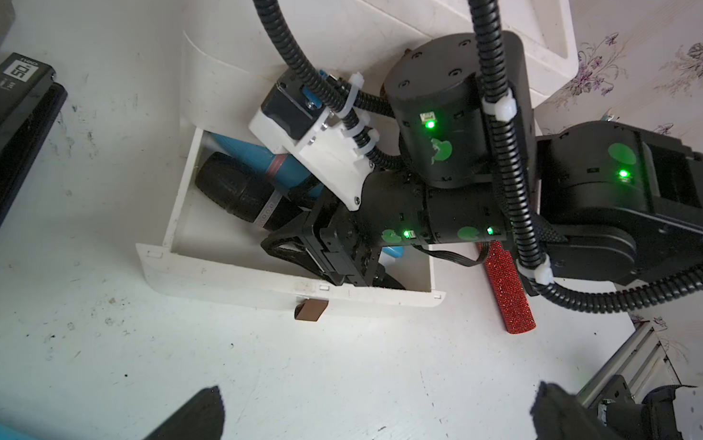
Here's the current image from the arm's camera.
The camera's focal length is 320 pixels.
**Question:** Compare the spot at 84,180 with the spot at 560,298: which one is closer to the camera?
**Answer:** The spot at 560,298.

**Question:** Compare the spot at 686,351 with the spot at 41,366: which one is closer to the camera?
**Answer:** The spot at 41,366.

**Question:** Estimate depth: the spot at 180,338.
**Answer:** About 28.6 centimeters.

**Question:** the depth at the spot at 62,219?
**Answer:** About 28.1 centimeters.

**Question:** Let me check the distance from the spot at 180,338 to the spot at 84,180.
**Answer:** About 15.0 centimeters.

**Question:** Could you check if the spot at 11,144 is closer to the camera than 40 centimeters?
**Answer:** Yes.

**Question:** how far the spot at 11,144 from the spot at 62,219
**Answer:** About 6.3 centimeters.

